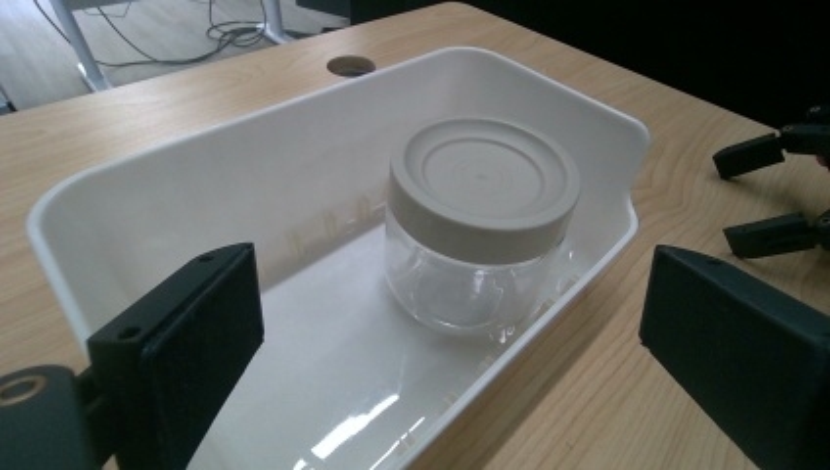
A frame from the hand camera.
The vertical direction in the picture that takes the round white lid to the white tray at (359, 382) is down.
With respect to the white tray at (359, 382), the round white lid is positioned to the right in the frame.
